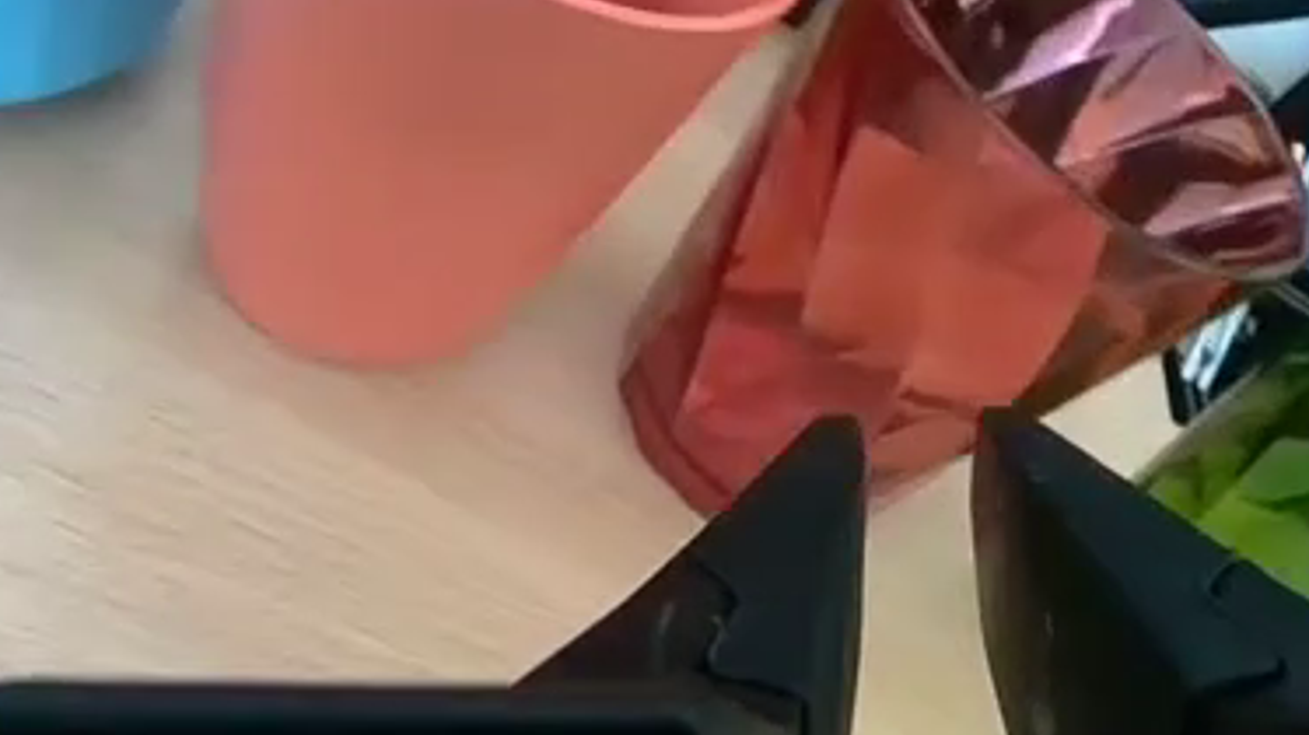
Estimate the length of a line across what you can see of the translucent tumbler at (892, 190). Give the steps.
True span ≈ 12.5 cm
Endpoints: (630, 342), (1191, 18)
Span in the image = √((1191 - 630)² + (342 - 18)²) = 648 px
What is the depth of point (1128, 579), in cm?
7.0
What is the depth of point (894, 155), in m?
0.165
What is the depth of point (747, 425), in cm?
20.9
